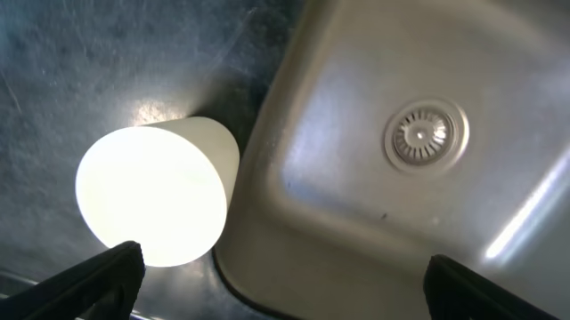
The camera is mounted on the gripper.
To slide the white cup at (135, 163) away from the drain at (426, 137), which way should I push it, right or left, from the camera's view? left
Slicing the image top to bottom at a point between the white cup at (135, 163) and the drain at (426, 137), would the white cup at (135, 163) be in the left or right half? left
